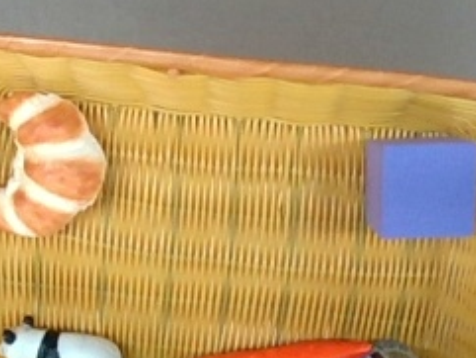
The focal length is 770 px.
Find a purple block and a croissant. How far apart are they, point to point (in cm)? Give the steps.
Purple block: at (421, 180), depth ≈ 48.4 cm
Croissant: at (60, 161), depth ≈ 50.1 cm
Gap across the image ≈ 23.2 cm
Depth gap = 50.1 − 48.4 = 1.7 cm
Distance = √(gap across the image² + depth gap²) = √(23.2² + 1.7²) = 23.3 cm
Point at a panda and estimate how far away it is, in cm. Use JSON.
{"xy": [66, 355], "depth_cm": 54.6}
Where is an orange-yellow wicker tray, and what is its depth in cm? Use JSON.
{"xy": [228, 240], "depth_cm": 55.9}
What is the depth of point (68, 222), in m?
0.53
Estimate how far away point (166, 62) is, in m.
0.48
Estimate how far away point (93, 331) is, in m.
0.57
